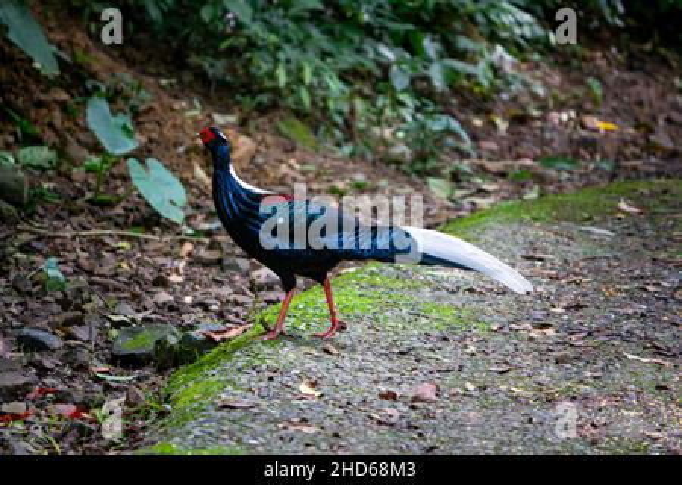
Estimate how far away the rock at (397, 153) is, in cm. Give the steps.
Edge pixels: (386, 153), (412, 153)
Actual span ≈ 18.7 cm
Span in the image = 412 - 386 = 26 px
Focal length ≈ 980 px
Depth = focal length · actual span / span in the image = 980 · 18.7 / 26 = 704.8 cm
